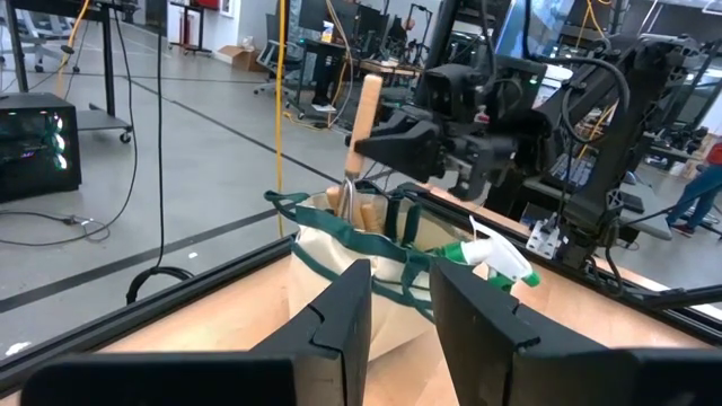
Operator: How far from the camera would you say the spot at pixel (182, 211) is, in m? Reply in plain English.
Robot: That's 2.10 m.
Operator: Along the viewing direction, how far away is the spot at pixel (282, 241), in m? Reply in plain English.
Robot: Somewhere near 0.53 m.
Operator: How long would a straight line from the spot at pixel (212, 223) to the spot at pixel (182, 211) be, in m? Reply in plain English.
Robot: approx 0.21 m
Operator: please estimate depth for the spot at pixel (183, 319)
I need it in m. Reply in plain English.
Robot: Depth: 0.38 m.
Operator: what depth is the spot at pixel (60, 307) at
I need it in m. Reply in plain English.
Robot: Maybe 1.34 m.
